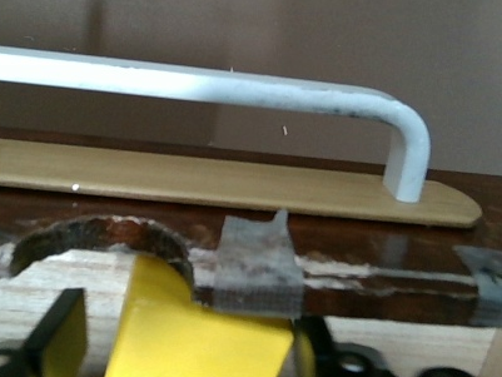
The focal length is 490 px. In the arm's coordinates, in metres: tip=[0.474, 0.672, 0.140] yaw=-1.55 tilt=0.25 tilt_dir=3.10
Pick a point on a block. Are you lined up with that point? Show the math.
Block: at (190, 361)
Spot straight below the gripper: (192, 313)
Offset right in the image ≈ 0.001 m
Offset up in the image ≈ 0.005 m (measured in the arm's xy plane; from this camera angle, the point appears below the landing spot)
Image right, in the arm's axes = (cos(yaw), sin(yaw)) = (cos(-1.55), sin(-1.55)) = (0.021, -1.000)
Image up, in the arm's axes = (-sin(yaw), cos(yaw)) = (1.000, 0.021)
Move = offset right · image right + offset up · image up = 0.001 · (0.021, -1.000) + 0.005 · (1.000, 0.021) = (0.005, -0.001) m
Target = tip + move = (0.474, 0.672) + (0.005, -0.001) = (0.479, 0.671) m
Distance to move = √(0.005² + (-0.001)²) = 0.005 m
Lined up (within 0.02 m)? 0.005 < 0.02, so yes
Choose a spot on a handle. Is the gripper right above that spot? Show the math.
Handle: at (134, 80)
Spot straight below the gripper: (192, 313)
Offset right in the image ≈ -0.013 m
Offset up in the image ≈ 0.082 m
Image right, in the arm's axes = (cos(yaw), sin(yaw)) = (cos(-1.55), sin(-1.55)) = (0.021, -1.000)
Image up, in the arm's axes = (-sin(yaw), cos(yaw)) = (1.000, 0.021)
Move = offset right · image right + offset up · image up = -0.013 · (0.021, -1.000) + 0.082 · (1.000, 0.021) = (0.082, 0.015) m
Target = tip + move = (0.474, 0.672) + (0.082, 0.015) = (0.556, 0.687) m
Distance to move = √(0.082² + 0.015²) = 0.083 m
Lined up (within 0.02 m)? 0.083 ≥ 0.02, so no
